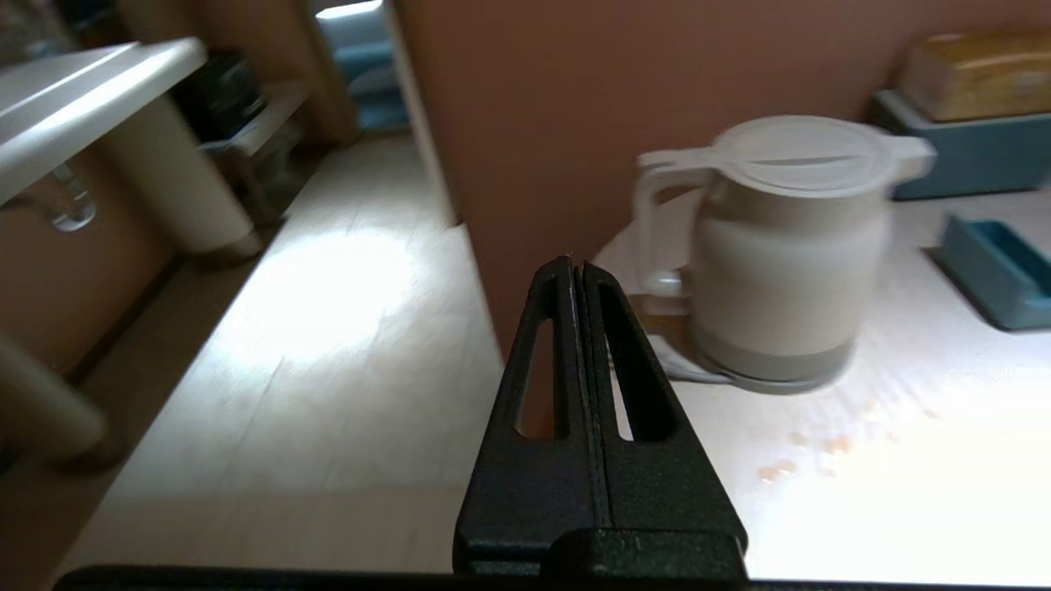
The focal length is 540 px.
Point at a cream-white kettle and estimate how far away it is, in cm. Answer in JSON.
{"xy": [797, 175], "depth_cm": 37.3}
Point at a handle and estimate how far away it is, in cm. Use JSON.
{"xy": [673, 167], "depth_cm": 41.0}
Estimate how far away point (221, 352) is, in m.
1.854
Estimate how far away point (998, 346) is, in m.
0.465
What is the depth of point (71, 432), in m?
1.490
